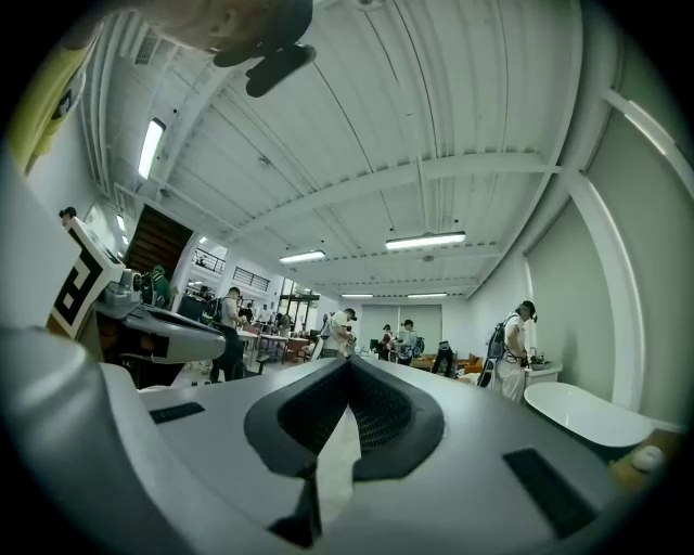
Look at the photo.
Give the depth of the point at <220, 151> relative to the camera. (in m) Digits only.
1.42
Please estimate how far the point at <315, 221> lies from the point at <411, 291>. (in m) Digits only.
3.35
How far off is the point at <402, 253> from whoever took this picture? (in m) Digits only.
3.30
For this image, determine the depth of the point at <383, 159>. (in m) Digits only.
1.55
